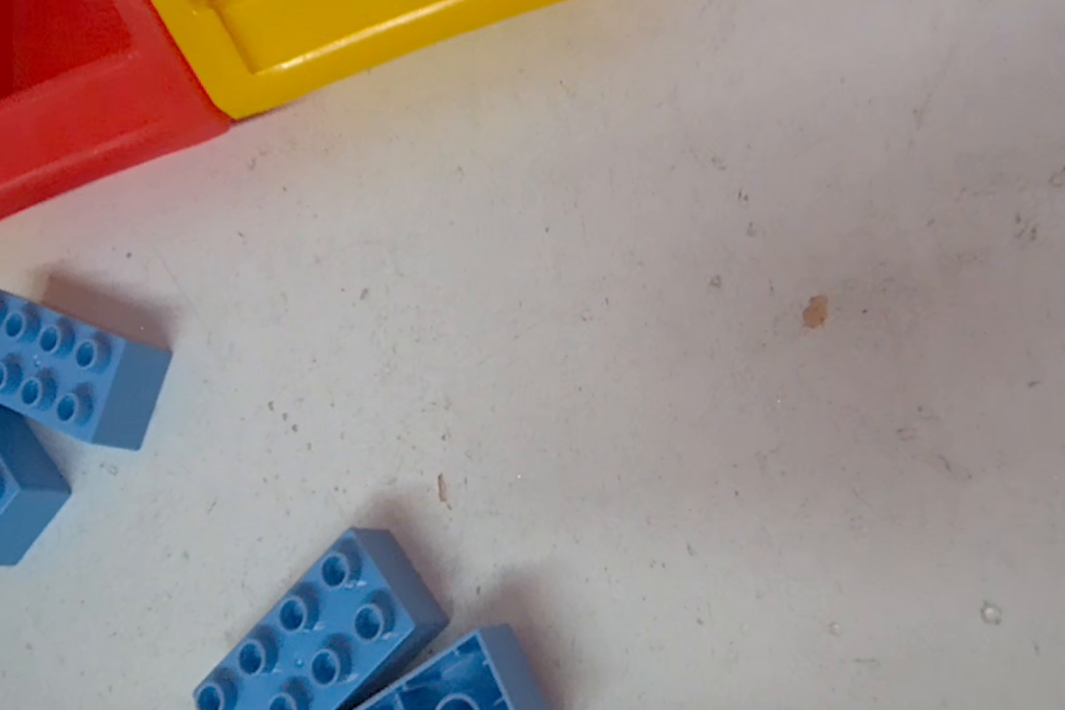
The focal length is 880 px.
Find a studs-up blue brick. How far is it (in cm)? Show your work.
Position in the image: (358, 617)
Opposite edges: (274, 612), (350, 700)
Size in the image = √((350 - 274)² + (700 - 612)²) = 116 px
Physical size ≈ 3.0 cm
Distance = focal length · physical size / size in the image = 880 · 3.0 / 116 = 22.8 cm
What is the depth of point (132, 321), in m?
0.293
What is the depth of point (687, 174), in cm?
24.3
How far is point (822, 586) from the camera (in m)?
0.214
